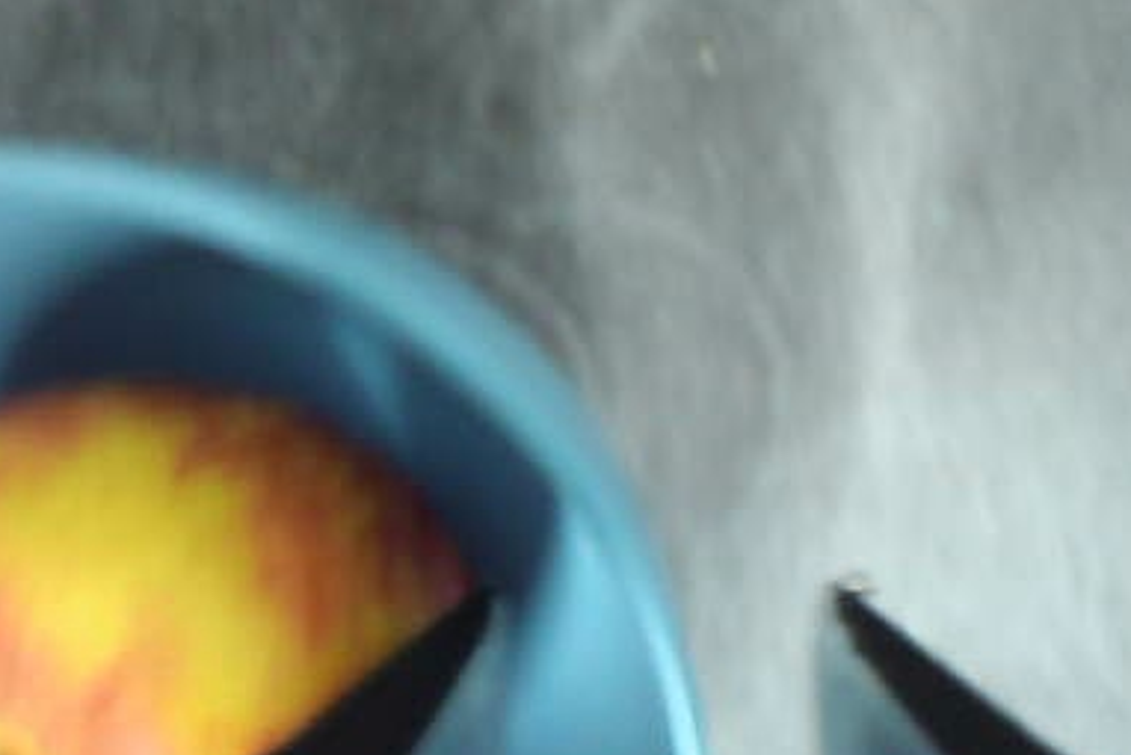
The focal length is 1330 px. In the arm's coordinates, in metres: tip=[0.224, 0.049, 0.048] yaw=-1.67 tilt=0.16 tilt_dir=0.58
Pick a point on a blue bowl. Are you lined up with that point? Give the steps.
Blue bowl: at (608, 694)
Where the gripper would land: (671, 620)
Gap right in the image ≈ -0.008 m
Gap up in the image ≈ -0.015 m
Image right, in the arm's axes = (cos(yaw), sin(yaw)) = (cos(-1.67), sin(-1.67)) = (-0.099, -0.995)
Image up, in the arm's axes = (-sin(yaw), cos(yaw)) = (0.995, -0.099)
Move = gap right × image right + gap up × image up = -0.008 × (-0.099, -0.995) + (-0.015) × (0.995, -0.099) = (-0.014, 0.009) m
Target = tip + move = (0.224, 0.049) + (-0.014, 0.009) = (0.210, 0.058) m
Length of the move = √((-0.014)² + 0.009²) = 0.017 m
Lined up (within 0.02 m)? 0.017 < 0.02, so yes
